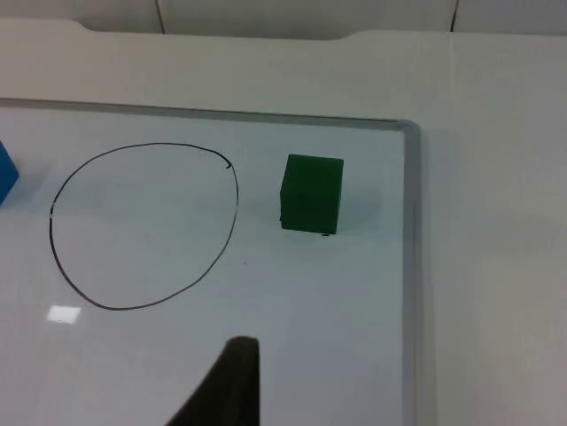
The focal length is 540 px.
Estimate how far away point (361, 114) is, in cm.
59.6
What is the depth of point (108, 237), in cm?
49.1
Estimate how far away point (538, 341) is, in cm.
40.7
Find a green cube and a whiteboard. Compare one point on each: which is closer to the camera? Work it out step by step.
Green cube: at (310, 194), depth ≈ 44.6 cm
Whiteboard: at (143, 217), depth ≈ 50.5 cm
Comparison: 44.6 < 50.5
Answer: green cube
